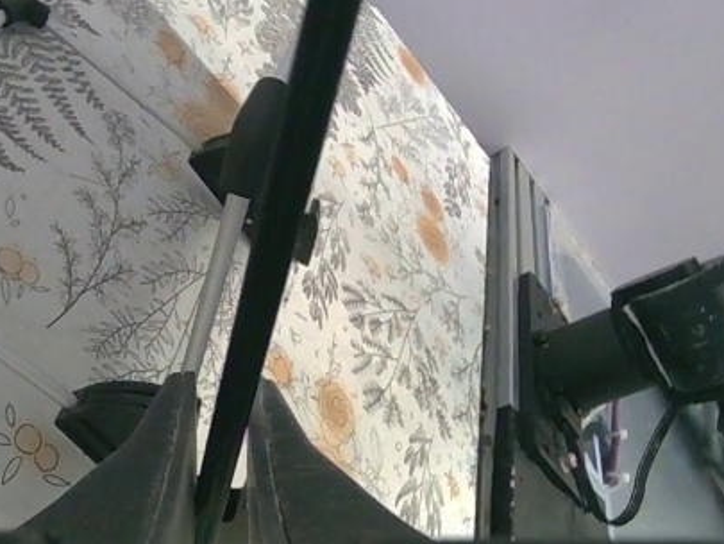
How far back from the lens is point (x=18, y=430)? About 214 millimetres.
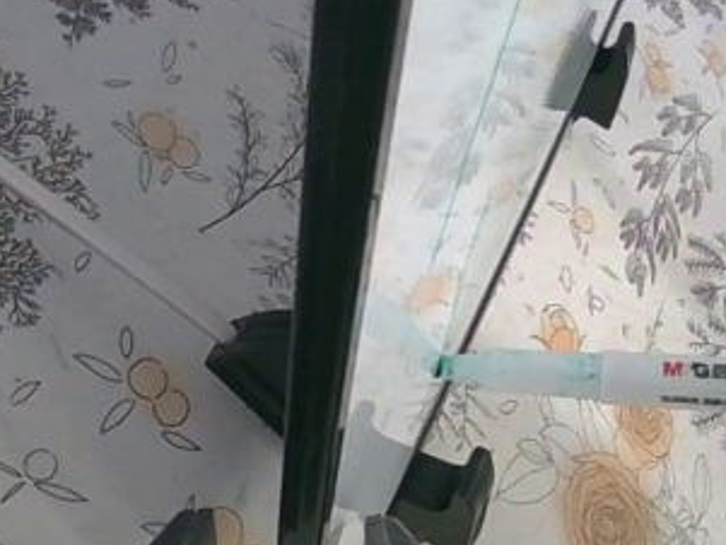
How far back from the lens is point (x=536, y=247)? About 315 millimetres.
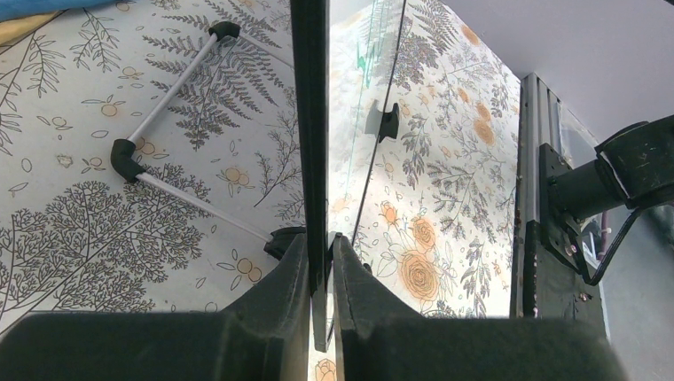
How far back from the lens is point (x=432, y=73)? About 476 millimetres.
